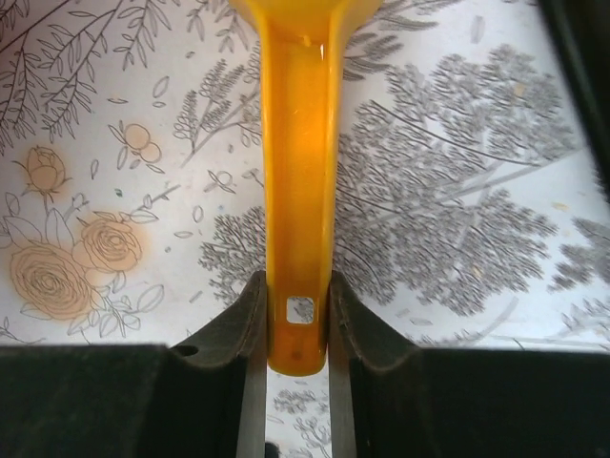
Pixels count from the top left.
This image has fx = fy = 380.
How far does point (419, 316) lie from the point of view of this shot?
approx. 6.6 inches
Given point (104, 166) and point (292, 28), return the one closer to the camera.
point (292, 28)
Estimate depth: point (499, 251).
approx. 6.0 inches
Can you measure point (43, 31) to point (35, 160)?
approx. 2.0 inches
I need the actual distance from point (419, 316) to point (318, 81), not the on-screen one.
approx. 4.5 inches
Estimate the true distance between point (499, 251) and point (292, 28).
approx. 4.6 inches
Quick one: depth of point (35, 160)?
approx. 6.0 inches
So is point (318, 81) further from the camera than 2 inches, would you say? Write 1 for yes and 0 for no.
1
